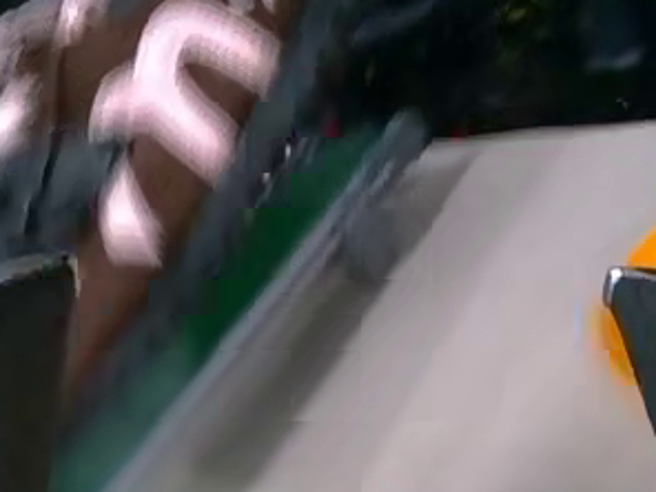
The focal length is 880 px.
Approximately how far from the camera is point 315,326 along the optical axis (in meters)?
0.66

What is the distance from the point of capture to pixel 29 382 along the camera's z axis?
0.273 ft

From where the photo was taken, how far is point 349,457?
0.52 metres

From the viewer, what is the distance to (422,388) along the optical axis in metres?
0.54

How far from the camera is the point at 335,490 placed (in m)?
0.50

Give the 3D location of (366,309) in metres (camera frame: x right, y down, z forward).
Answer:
(0.028, 0.046, 0.645)

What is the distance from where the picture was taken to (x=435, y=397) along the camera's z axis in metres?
0.53

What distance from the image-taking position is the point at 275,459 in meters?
0.55

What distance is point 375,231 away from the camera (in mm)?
634

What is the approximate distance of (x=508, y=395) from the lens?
499mm
